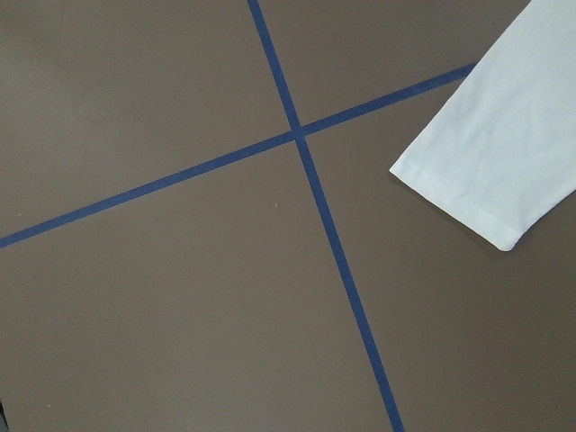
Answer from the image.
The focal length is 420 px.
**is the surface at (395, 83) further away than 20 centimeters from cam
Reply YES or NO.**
YES

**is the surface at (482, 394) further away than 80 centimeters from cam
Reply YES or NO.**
NO

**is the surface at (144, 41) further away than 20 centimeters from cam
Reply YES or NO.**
YES

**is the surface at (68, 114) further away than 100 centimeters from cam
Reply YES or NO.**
NO

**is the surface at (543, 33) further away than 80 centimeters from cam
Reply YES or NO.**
NO

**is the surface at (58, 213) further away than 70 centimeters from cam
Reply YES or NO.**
NO

